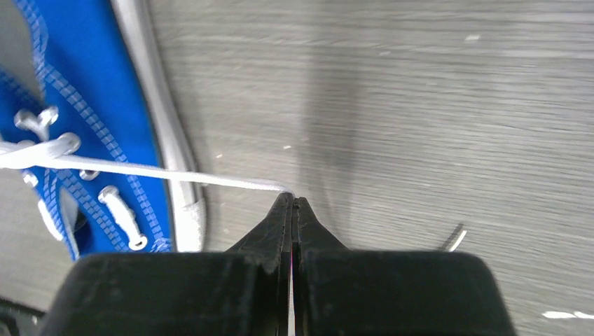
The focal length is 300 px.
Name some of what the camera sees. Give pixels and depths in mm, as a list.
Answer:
- shoe (91, 134): 156 mm

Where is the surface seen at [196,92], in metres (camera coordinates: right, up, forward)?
(-0.059, 0.045, 0.175)

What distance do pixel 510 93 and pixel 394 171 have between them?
0.207ft

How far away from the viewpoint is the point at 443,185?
159 mm

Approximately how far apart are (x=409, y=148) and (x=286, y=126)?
0.219 feet

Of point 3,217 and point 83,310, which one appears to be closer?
point 83,310

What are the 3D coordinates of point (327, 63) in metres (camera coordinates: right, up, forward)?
(0.015, 0.053, 0.151)

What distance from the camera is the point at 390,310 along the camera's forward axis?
0.031 metres

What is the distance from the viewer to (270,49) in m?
0.155

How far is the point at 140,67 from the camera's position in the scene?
154 millimetres

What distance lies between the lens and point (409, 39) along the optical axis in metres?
0.138

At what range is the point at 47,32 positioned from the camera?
0.141 m

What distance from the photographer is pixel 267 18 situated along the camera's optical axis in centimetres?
15.0

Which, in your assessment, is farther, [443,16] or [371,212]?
[371,212]

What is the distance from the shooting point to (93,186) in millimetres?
165

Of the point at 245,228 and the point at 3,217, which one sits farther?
the point at 3,217

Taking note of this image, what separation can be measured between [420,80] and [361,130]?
0.036 m

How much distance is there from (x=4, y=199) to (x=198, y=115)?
0.219m
